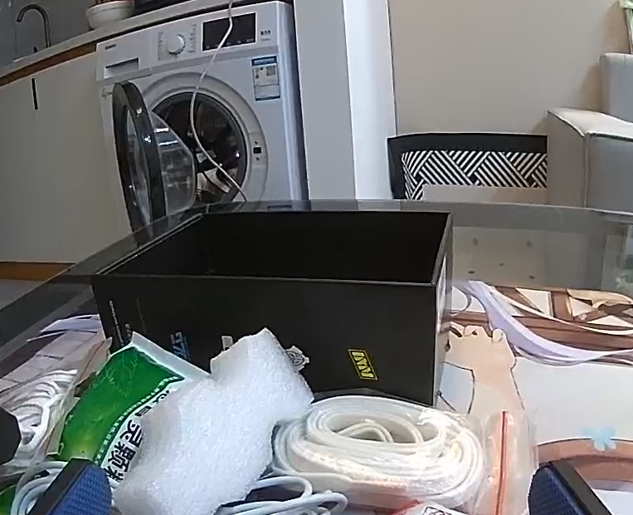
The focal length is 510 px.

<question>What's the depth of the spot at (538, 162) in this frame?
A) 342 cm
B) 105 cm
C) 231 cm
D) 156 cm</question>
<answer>D</answer>
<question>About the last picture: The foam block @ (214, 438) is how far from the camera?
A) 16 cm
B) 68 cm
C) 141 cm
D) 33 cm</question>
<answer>A</answer>
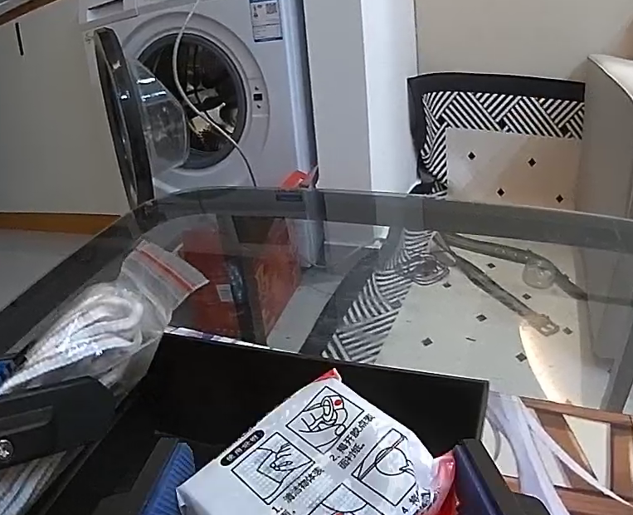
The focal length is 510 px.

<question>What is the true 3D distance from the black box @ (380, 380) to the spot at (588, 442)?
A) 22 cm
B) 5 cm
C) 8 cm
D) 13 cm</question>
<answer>D</answer>
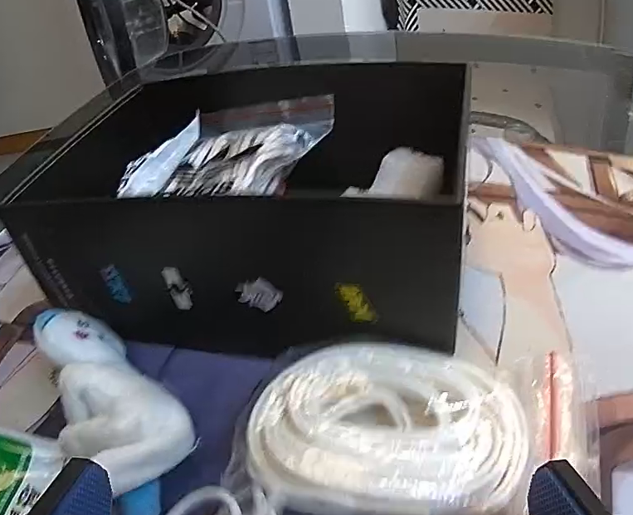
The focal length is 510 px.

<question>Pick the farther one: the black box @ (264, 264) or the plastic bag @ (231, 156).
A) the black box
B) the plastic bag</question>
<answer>B</answer>
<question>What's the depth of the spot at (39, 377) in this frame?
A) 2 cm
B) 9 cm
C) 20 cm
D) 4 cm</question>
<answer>C</answer>
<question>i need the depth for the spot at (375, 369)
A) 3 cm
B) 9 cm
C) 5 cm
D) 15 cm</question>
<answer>D</answer>
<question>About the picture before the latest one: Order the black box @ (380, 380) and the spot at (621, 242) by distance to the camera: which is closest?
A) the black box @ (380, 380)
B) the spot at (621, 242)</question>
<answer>A</answer>
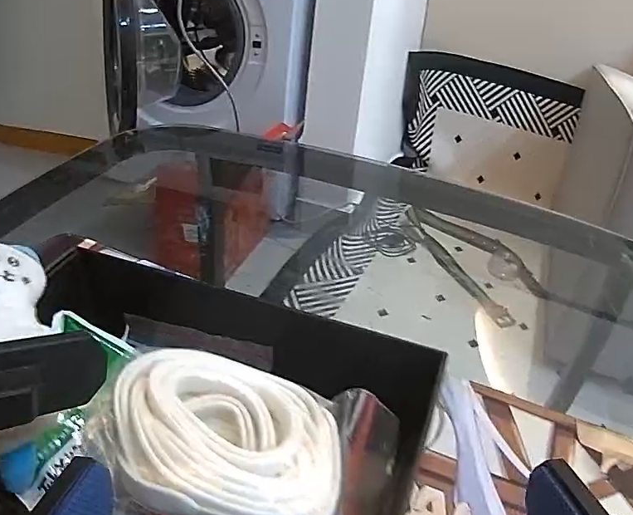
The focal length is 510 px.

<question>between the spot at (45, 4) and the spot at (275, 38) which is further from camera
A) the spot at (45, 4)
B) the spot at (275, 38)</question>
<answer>A</answer>
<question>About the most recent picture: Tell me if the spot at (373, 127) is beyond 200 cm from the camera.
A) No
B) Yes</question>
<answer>A</answer>
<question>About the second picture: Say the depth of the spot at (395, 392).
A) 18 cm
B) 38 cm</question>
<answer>A</answer>
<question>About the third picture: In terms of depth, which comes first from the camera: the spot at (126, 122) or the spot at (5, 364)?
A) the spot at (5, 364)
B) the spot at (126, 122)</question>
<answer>A</answer>
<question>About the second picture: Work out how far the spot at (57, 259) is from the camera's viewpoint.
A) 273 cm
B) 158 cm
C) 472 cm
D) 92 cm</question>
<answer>B</answer>
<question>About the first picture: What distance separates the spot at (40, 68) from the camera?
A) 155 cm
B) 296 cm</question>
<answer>A</answer>
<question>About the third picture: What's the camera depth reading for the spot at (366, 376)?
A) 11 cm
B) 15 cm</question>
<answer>B</answer>
